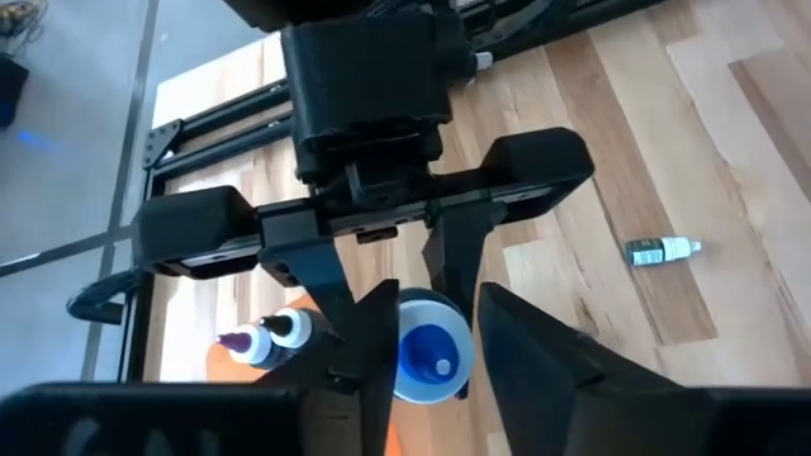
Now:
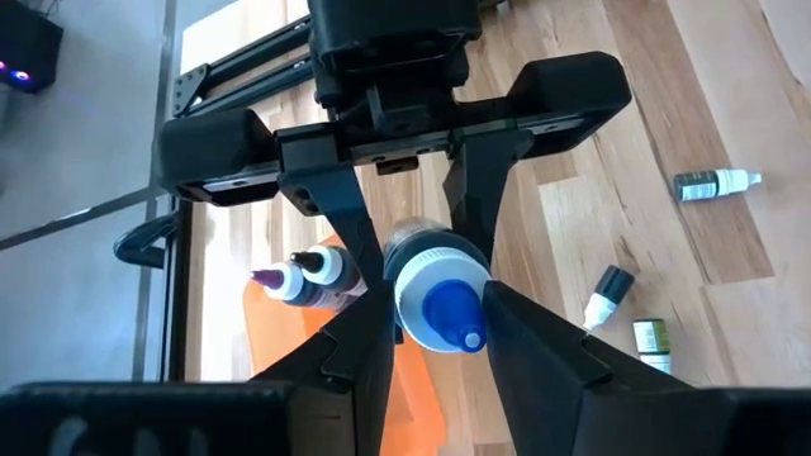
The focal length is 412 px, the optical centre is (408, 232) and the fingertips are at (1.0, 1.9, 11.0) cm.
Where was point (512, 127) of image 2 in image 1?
[486, 197]
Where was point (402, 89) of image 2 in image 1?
[380, 165]
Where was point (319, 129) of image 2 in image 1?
[300, 204]
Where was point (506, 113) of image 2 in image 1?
[479, 184]
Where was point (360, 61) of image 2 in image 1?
[340, 141]
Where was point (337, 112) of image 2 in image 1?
[317, 186]
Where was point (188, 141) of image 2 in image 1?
[168, 220]
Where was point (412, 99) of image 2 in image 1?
[390, 174]
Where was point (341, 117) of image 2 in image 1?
[321, 191]
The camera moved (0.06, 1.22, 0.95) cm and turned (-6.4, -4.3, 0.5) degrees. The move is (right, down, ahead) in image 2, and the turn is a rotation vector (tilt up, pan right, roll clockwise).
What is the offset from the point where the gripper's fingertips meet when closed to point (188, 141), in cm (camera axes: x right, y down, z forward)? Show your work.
Same point in image 1: (168, 220)
Lens distortion: small
Corrected for the turn = (168, 220) rotated by (6.4, 4.3, -0.5) degrees = (206, 177)
Disparity in y = 177 - 141 = 36 px
Pixels from centre = 177 - 232 = -55 px
Depth = (focal length * move down - pixels from centre * move ahead) / disparity = (412 * 1.22 - (-55) * 0.95) / 36 = (502.64 - (-52.25)) / 36 = 554.89 / 36 = 15.4 cm
Right of the camera = (x - centre x) * depth / focal length = (188 - 408) * 15.4 / 412 = -8.2 cm
Down from the camera = (y - centre y) * depth / focal length = (141 - 232) * 15.4 / 412 = -3.4 cm
Offset = (right, down, depth) - fingertips = (-8.2, -3.4, 15.4) - (1.0, 1.9, 11.0) = (-9.2, -5.3, 4.4) cm
Would the fingertips close on that exact spot? no
